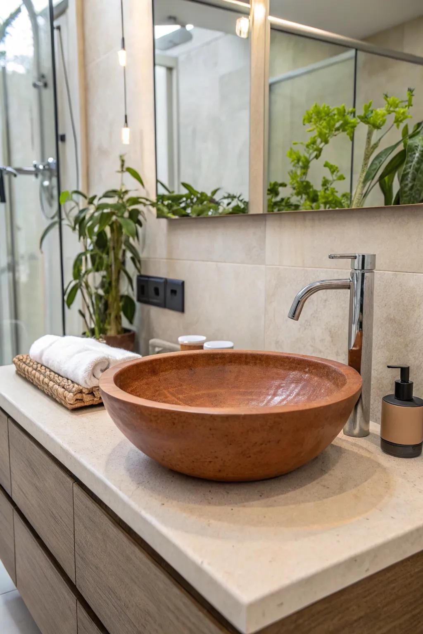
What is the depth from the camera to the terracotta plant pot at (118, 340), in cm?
179.1
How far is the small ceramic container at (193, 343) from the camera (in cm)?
129.4
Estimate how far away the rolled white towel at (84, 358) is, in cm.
119.1
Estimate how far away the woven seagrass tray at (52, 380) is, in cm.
112.8
